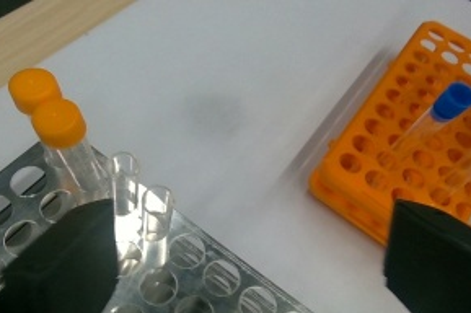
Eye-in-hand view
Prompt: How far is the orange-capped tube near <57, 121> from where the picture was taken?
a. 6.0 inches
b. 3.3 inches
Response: a

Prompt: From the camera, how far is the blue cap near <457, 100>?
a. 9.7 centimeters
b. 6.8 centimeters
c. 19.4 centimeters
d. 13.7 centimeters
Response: c

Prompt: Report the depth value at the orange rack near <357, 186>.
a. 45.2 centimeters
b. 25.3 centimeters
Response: b

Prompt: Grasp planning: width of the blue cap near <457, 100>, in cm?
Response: 1.4 centimeters

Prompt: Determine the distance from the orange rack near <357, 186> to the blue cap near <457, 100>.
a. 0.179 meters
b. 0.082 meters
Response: b

